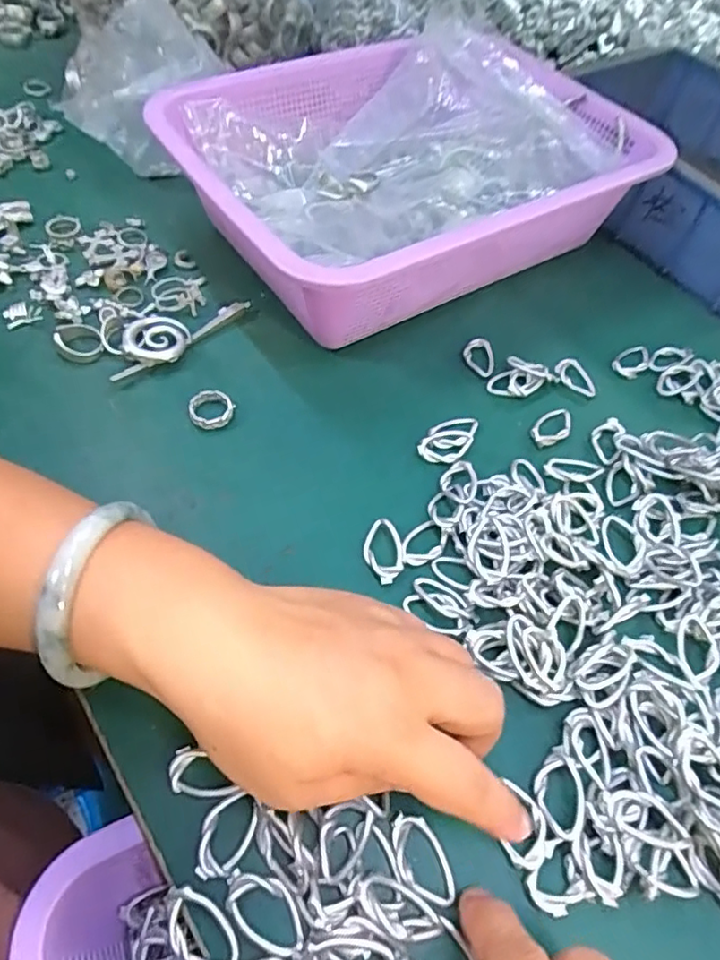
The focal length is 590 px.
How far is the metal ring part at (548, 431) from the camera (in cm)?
35.1
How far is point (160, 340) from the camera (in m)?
0.36
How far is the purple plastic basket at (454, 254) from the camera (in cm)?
41.0
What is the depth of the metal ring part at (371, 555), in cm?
29.5
